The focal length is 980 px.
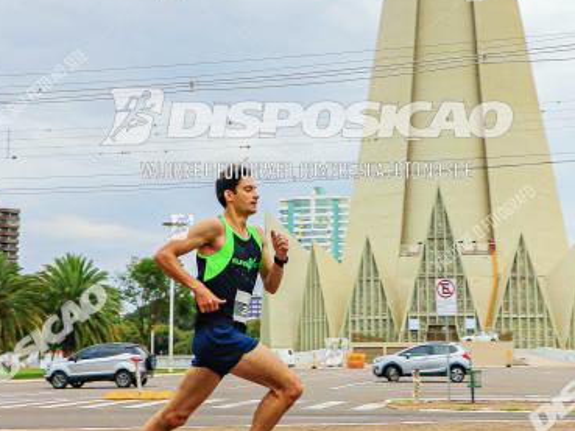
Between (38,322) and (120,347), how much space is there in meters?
19.7

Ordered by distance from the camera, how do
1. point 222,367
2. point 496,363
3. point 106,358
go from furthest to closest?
point 496,363 > point 106,358 > point 222,367

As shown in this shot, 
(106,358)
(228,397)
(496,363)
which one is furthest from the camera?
(496,363)

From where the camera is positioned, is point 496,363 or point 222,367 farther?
point 496,363

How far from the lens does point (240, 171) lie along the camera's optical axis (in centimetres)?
561

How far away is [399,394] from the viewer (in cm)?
2924

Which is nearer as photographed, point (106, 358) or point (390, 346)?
point (106, 358)

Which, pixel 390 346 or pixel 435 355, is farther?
pixel 390 346

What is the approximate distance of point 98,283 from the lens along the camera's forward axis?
62141 mm

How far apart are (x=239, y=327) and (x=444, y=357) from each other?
107 feet

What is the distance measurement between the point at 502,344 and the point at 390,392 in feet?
133

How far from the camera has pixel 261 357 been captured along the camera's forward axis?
18.6 feet

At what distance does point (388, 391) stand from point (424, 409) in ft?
31.5

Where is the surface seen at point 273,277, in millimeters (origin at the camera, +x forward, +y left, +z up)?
(5675, 77, -353)

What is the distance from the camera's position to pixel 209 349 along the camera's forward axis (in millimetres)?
5524

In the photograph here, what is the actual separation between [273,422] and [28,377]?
48059 mm

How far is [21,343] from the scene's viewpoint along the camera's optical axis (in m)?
55.0

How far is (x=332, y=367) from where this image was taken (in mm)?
66620

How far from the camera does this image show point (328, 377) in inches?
1802

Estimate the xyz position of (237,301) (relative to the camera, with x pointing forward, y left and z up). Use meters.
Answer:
(5.95, 0.29, -0.51)

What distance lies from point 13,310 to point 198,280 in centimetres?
5021

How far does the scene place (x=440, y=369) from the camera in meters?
37.3

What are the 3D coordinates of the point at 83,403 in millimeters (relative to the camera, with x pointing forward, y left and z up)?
(25795, 5208, -4799)
